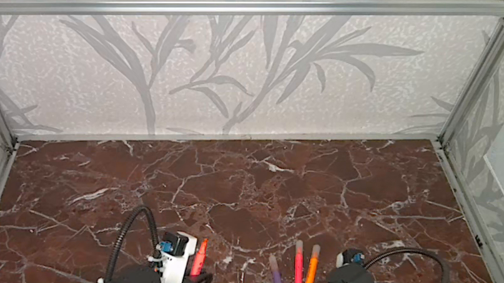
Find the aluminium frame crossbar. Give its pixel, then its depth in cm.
(205, 5), 97.1 cm
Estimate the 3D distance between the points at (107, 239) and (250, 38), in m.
0.567
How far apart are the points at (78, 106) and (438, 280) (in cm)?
94.7
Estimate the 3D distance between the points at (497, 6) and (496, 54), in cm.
11.9
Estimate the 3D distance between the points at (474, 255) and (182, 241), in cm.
71.8
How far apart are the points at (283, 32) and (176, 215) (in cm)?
49.0
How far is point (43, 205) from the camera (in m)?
1.107
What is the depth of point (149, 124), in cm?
125.4
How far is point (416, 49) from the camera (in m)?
1.084
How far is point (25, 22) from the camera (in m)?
1.013
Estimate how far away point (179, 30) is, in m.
1.041
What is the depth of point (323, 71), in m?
1.129
